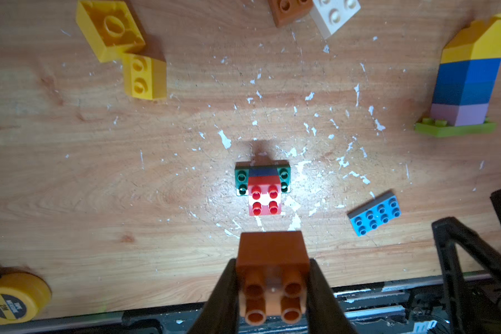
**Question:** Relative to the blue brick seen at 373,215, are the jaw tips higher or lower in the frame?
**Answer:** Lower

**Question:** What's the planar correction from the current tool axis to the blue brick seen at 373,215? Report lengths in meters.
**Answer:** Right: 0.134 m / down: 0.078 m

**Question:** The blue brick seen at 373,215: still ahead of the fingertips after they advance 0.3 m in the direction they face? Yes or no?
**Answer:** No

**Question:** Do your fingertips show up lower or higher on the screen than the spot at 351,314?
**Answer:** Higher

